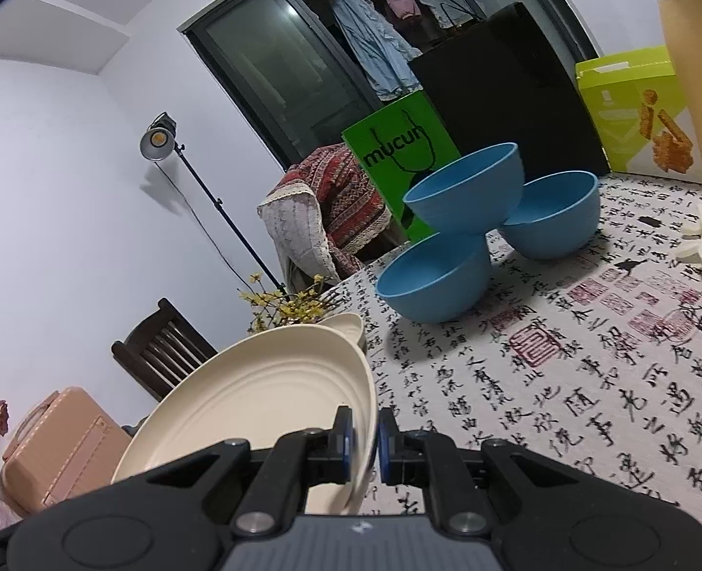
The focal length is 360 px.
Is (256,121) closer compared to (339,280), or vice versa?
(339,280)

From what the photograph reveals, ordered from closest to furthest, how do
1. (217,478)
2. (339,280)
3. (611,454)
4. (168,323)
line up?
(217,478), (611,454), (339,280), (168,323)

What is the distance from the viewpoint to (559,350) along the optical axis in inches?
10.90

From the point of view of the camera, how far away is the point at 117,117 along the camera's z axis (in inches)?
67.60

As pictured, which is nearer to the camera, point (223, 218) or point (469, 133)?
point (469, 133)

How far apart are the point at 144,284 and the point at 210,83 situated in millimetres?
1313

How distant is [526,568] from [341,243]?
4.111 ft

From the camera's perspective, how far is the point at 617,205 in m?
0.403

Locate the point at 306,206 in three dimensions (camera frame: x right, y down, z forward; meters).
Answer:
(-0.147, -0.263, 1.174)

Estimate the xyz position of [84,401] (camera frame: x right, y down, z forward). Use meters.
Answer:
(-0.590, 0.230, 0.602)

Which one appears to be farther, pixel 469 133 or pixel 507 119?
pixel 469 133

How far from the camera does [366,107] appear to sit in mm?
2008

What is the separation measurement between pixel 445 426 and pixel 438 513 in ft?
0.831

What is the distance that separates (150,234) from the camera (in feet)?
5.089

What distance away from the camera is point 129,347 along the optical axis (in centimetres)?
101.1

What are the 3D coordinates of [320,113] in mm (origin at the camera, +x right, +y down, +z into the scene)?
(-189, -1054, 2026)

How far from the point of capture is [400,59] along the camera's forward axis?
232.0cm

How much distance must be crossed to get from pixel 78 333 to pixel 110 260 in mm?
411

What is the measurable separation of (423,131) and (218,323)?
4.637 feet

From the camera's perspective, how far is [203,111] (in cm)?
183.3

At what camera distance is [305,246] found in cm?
118.0

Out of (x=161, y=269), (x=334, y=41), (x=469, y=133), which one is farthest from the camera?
(x=334, y=41)

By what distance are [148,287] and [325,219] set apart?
79.7 cm
